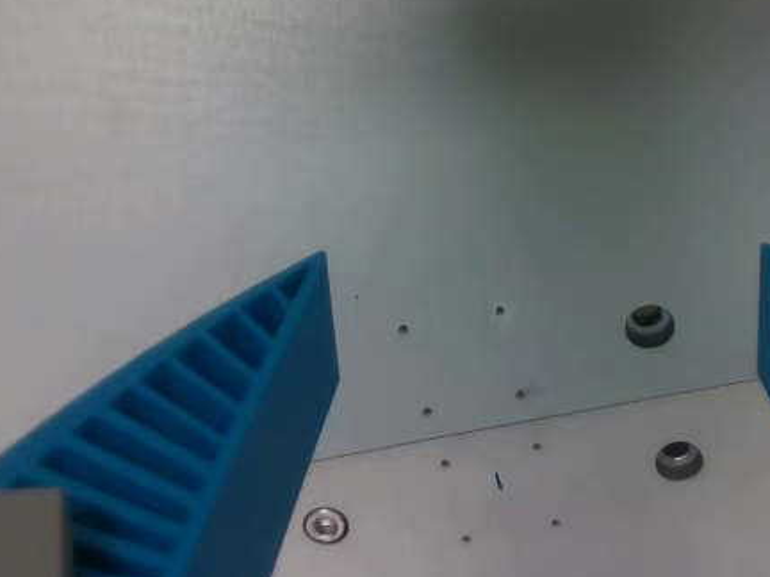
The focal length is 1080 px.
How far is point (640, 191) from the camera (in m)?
0.38
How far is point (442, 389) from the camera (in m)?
0.41
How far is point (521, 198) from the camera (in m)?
0.38
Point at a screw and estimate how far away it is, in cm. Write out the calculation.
Position in the image: (325, 526)
Edges: (303, 525), (348, 525)
Apparent size = 348 - 303 = 45 px
Actual size: about 1.8 cm
Depth = focal length * actual size / apparent size = 1080 * 1.8 / 45 = 43.2 cm
